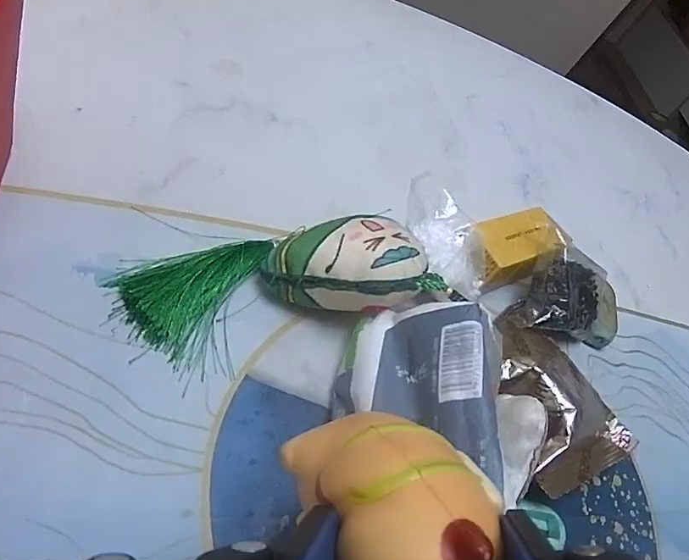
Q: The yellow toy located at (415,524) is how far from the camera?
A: 13.0 centimeters
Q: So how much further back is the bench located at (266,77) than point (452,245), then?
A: 7.2 centimeters
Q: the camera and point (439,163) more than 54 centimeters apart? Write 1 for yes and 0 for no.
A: 0
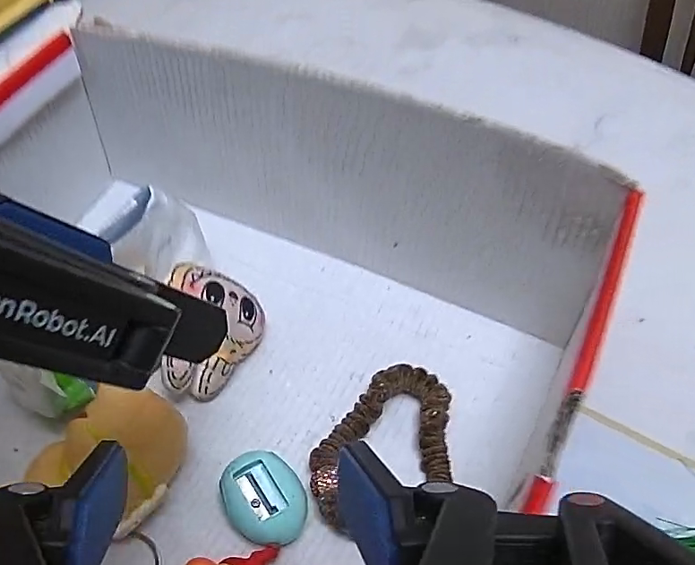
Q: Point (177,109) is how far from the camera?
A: 31.3 centimeters
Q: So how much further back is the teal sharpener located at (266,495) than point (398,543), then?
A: 15.1 centimeters
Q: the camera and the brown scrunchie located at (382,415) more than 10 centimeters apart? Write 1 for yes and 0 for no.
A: 1
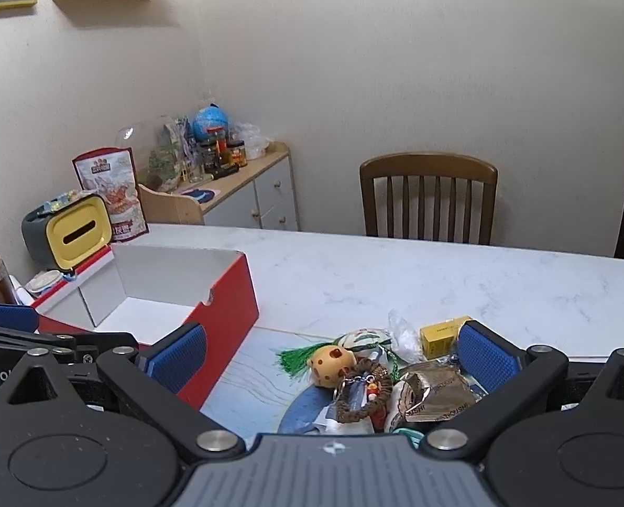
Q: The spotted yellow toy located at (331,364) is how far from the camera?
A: 39.3 centimeters
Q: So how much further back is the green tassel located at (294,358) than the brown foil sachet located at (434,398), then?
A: 12.6 centimeters
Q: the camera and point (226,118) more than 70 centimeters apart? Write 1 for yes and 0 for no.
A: 1
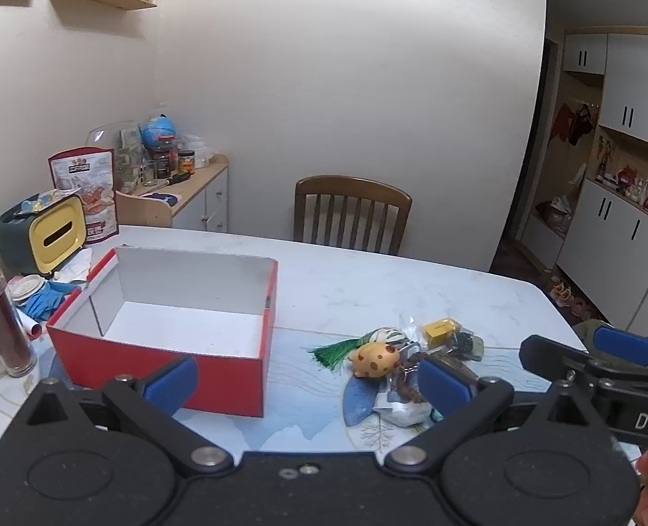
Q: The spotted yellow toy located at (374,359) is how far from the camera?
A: 41.5 centimeters
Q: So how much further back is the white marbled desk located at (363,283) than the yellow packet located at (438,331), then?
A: 15.9 centimeters
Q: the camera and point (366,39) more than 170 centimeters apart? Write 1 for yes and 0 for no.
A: 0
